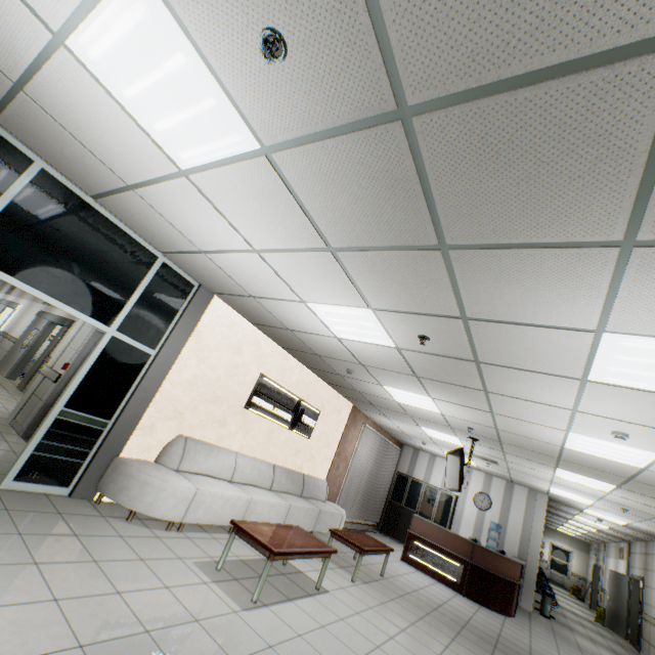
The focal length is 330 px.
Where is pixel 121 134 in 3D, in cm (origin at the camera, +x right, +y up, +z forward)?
(-168, 157, 266)

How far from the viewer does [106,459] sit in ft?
14.5

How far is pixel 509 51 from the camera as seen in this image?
128 cm

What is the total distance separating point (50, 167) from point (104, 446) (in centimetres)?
346

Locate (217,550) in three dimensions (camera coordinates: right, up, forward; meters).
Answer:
(-1.51, -3.05, 4.48)

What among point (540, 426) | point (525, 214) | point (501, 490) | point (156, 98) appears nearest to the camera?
point (525, 214)

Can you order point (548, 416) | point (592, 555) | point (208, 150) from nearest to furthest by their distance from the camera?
point (208, 150) → point (548, 416) → point (592, 555)

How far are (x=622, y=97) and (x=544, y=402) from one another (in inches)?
149

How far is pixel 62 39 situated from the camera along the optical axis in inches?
81.3

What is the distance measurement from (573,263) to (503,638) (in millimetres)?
7501

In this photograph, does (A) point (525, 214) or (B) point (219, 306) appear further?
(B) point (219, 306)

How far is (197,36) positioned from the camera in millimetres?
1701

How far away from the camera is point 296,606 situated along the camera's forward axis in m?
3.88

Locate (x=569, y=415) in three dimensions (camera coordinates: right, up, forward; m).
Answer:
(3.10, -1.12, 4.20)

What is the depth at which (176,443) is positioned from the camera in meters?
5.07

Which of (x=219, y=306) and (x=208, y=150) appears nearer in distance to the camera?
(x=208, y=150)

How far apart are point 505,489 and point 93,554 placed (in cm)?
1211

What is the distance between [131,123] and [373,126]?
6.35 feet

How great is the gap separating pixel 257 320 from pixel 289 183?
3.68 m

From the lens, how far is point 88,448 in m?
4.32

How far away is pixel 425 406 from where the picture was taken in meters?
6.67

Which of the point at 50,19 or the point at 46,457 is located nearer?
the point at 50,19

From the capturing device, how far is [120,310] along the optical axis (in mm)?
4426
